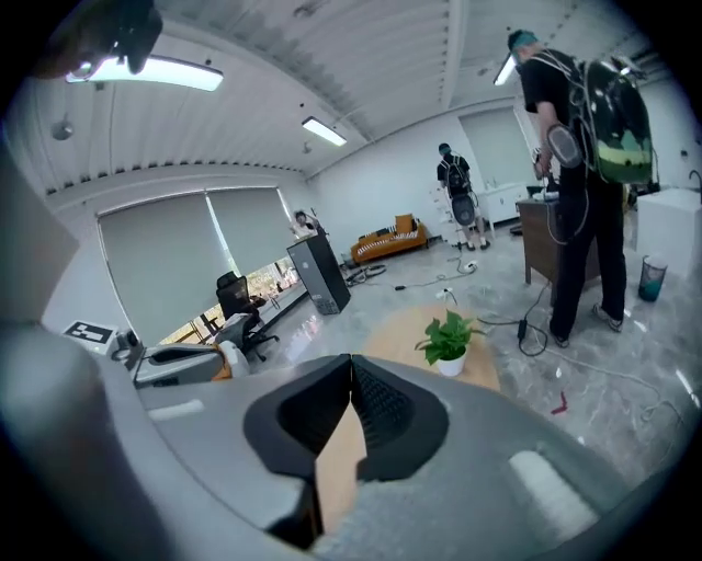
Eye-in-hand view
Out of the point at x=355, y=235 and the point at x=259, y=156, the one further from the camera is the point at x=355, y=235.
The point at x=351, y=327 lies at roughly 1.7 m from the camera.
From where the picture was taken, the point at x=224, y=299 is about 2.0 m away.
